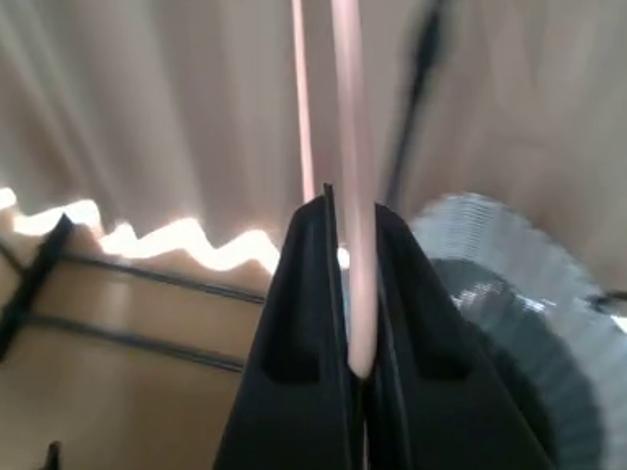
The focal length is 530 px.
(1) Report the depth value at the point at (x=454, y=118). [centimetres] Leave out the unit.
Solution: 81.9
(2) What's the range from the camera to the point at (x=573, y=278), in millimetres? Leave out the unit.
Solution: 779
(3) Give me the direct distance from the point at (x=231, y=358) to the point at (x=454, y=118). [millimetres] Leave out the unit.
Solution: 681
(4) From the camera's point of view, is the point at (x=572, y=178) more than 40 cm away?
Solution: yep
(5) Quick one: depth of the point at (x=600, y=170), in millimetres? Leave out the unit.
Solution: 847
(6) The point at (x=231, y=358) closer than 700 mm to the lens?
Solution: nope
